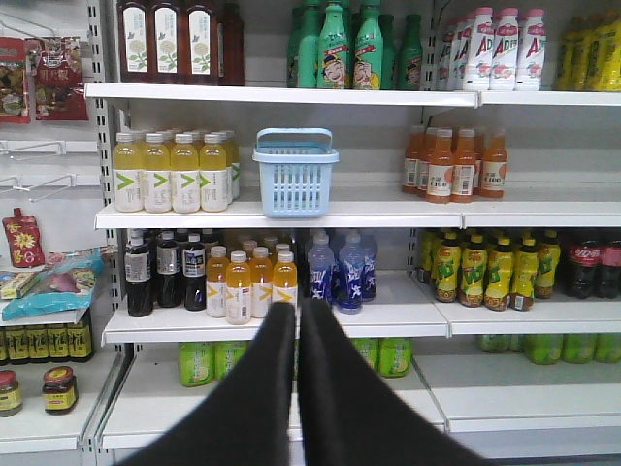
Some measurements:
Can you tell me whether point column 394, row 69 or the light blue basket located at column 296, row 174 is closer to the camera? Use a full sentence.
Between the light blue basket located at column 296, row 174 and point column 394, row 69, the nearer to the camera turns out to be the light blue basket located at column 296, row 174.
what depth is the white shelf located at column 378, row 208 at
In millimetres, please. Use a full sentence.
The distance between the lens and the white shelf located at column 378, row 208 is 1238 mm.
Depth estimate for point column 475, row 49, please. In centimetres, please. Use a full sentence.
Point column 475, row 49 has a depth from the camera of 117.5 cm.
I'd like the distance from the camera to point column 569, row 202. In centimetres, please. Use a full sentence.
Point column 569, row 202 sits 133.1 cm from the camera.
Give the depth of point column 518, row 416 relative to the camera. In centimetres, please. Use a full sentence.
Point column 518, row 416 is at a depth of 128.4 cm.
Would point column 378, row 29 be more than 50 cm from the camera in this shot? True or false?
true
